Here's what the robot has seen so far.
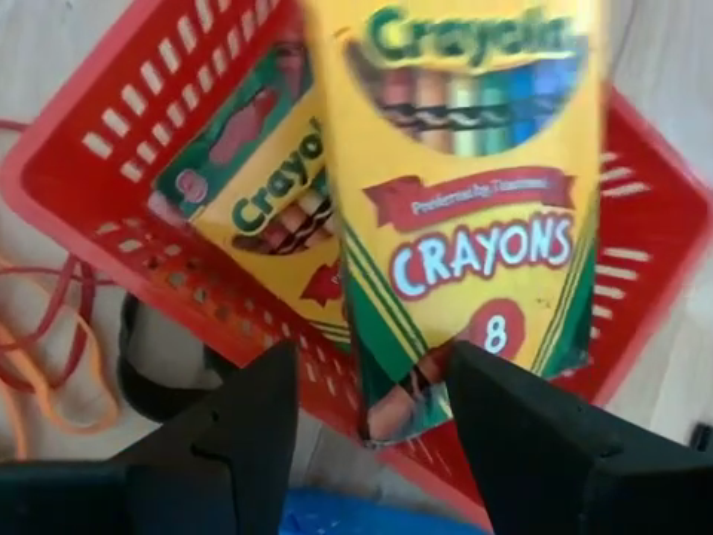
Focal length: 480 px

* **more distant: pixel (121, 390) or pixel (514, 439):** pixel (121, 390)
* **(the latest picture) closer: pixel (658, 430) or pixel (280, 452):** pixel (280, 452)
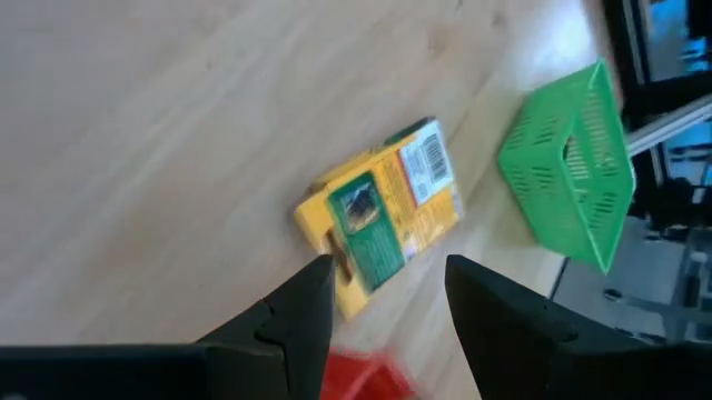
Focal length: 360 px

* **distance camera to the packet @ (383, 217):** 20.0 cm
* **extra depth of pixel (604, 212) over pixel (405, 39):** 13.7 cm
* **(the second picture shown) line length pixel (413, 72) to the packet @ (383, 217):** 9.5 cm
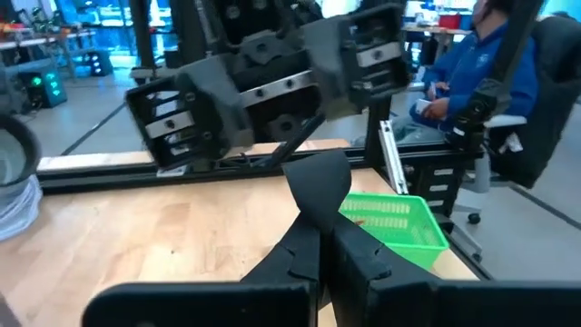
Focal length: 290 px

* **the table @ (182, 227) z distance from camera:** 45.1 cm
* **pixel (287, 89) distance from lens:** 19.2 cm
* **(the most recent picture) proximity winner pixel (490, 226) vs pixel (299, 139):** pixel (299, 139)
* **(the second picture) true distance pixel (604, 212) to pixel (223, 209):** 36.3 cm
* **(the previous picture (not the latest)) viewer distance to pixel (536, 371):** 6.2 cm
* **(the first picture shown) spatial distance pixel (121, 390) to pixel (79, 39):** 10.8 cm
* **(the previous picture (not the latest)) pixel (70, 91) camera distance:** 11.9 cm
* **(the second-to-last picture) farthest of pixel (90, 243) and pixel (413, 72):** pixel (413, 72)
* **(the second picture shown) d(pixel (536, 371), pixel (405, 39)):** 20.2 cm
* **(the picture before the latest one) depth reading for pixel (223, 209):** 15.4 cm
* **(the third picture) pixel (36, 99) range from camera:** 365.6 cm
